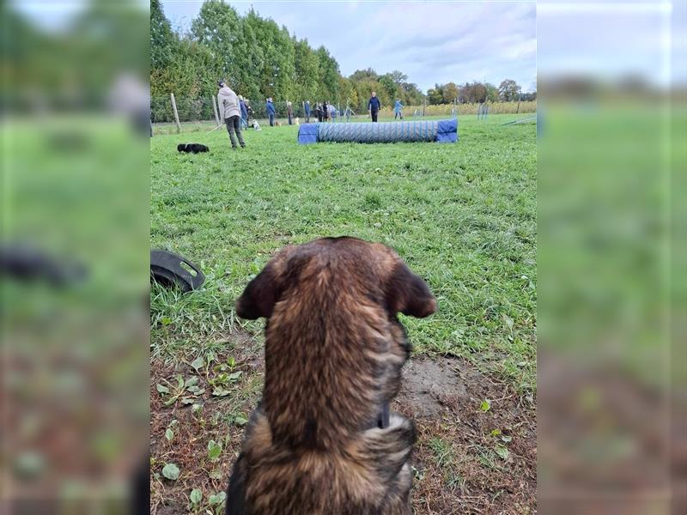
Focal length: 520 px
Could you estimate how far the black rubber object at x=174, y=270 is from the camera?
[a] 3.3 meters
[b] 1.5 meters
a
